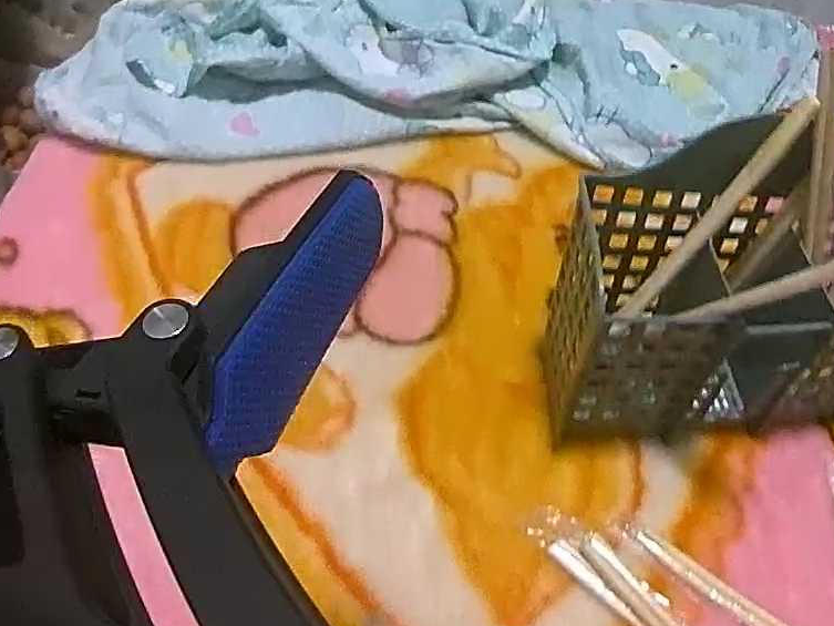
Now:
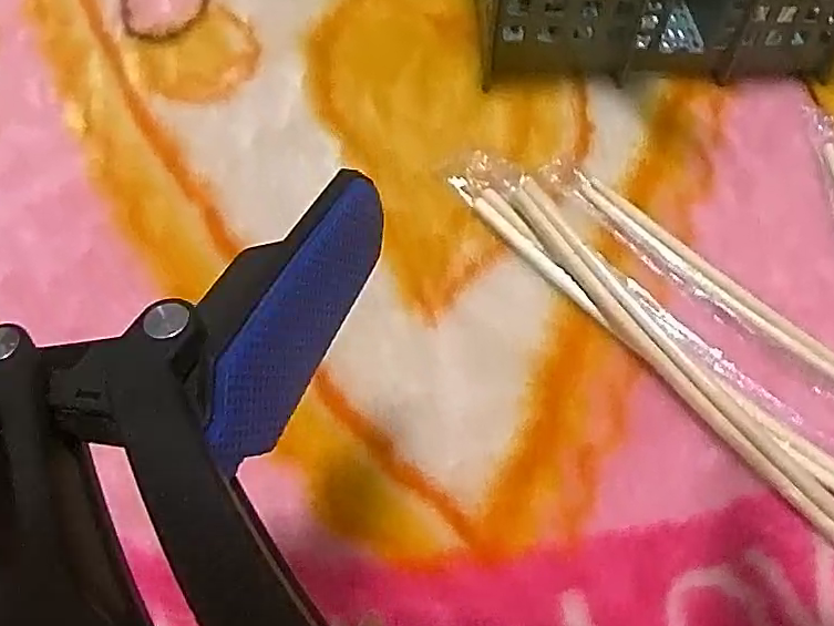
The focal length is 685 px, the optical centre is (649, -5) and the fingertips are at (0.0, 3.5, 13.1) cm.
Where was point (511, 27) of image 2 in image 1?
[581, 409]
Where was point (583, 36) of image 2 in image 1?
[640, 411]
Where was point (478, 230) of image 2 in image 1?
[551, 570]
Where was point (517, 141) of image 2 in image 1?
[583, 497]
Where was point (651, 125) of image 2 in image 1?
[694, 479]
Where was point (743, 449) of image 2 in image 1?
out of view
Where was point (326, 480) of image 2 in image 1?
out of view
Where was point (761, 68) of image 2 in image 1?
[789, 419]
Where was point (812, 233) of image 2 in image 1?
[823, 561]
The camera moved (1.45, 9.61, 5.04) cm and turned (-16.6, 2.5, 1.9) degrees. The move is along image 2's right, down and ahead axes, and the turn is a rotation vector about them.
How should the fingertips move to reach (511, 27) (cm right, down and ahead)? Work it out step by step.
Same point in image 1: (581, 409)
Lens distortion: too large to triangulate
Depth by eye ≈ 27.0 cm
Right of the camera = (x − centre x) × depth ÷ focal length = (511 − 649) × 27.0 ÷ 685 = -5.4 cm
Down from the camera = (y − centre y) × depth ÷ focal length = (27 − (-5)) × 27.0 ÷ 685 = 1.3 cm
From the fingertips = (right, down, depth) − fingertips = (-5.4, 1.3, 27.0) − (0.0, 3.5, 13.1) = (-5.4, -2.2, 13.9) cm
Between the fingers? no
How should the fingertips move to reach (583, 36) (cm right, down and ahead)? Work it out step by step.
Same point in image 1: (640, 411)
Lens distortion: too large to triangulate
Depth by eye ≈ 28.0 cm
Right of the camera = (x − centre x) × depth ÷ focal length = (583 − 649) × 28.0 ÷ 685 = -2.7 cm
Down from the camera = (y − centre y) × depth ÷ focal length = (36 − (-5)) × 28.0 ÷ 685 = 1.7 cm
From the fingertips = (right, down, depth) − fingertips = (-2.7, 1.7, 28.0) − (0.0, 3.5, 13.1) = (-2.7, -1.8, 14.9) cm
Between the fingers? no
